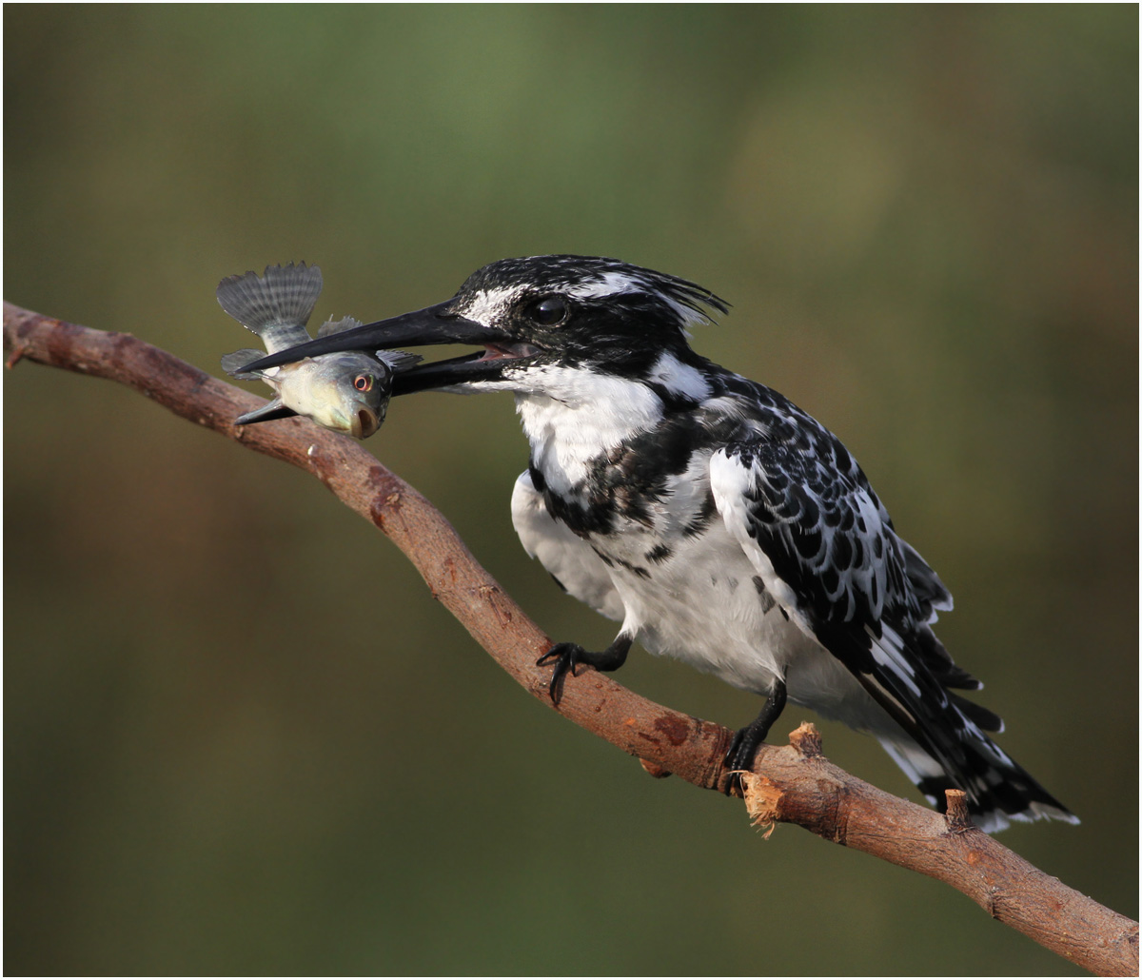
Input: Not the length, the width: how wide is the black and white bird located at 707,518? Use a full sentence.
Output: The width of the black and white bird located at 707,518 is 8.4 cm.
Input: What's the distance from my viewpoint to the black and white bird located at 707,518? Use a full sentence.
Output: Measured from the camera, the black and white bird located at 707,518 is 36.4 cm away.
Input: What's the as-the-crow-flies distance from the brown branch located at 595,695 to the black and white bird located at 707,518? Use a full sentence.
Output: The direct distance between the brown branch located at 595,695 and the black and white bird located at 707,518 works out to 4.6 cm.
